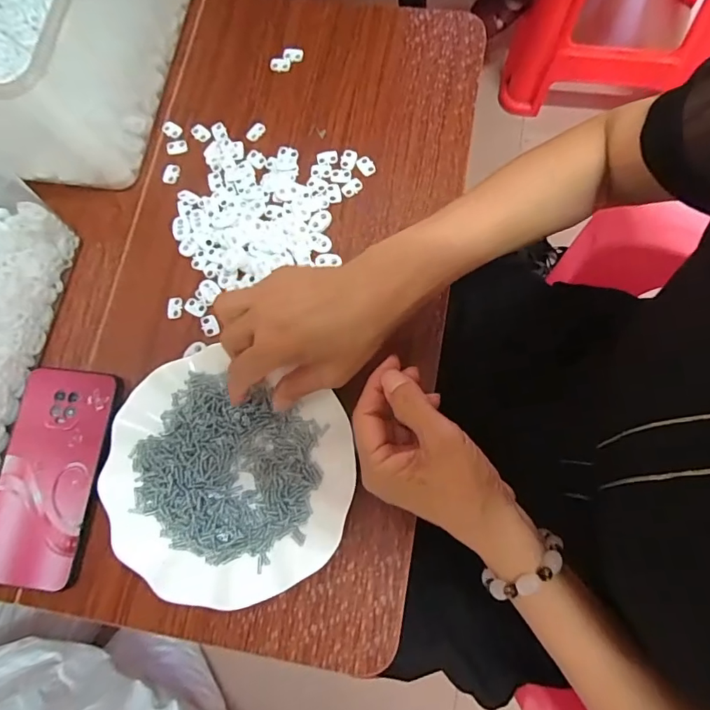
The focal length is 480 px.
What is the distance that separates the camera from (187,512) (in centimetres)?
35.9

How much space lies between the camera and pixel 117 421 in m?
0.378

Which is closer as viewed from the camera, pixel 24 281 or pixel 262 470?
pixel 262 470

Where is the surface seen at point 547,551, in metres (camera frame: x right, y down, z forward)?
(0.112, 0.115, 0.268)

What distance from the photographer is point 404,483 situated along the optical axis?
279 mm

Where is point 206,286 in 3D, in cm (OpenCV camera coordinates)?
(-12.5, -5.8, 41.9)

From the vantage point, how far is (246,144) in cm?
45.2

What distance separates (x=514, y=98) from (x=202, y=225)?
0.850m

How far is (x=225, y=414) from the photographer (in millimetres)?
378

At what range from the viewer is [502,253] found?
1.143 ft

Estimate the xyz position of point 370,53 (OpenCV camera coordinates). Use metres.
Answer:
(0.016, -0.286, 0.461)

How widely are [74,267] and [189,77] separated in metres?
0.211

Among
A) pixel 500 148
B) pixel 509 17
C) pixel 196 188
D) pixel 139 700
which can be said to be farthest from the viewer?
pixel 500 148

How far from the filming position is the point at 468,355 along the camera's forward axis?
517 mm

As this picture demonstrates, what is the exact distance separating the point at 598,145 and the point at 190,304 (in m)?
0.344

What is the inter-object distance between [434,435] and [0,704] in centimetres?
58.1

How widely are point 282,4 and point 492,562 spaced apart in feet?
1.800

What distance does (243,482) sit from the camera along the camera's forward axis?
1.218 ft

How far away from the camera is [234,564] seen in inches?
13.73

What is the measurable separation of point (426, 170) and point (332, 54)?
157 mm

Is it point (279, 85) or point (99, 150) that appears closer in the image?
point (99, 150)

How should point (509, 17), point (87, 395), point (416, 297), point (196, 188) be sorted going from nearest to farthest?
point (416, 297) < point (87, 395) < point (196, 188) < point (509, 17)
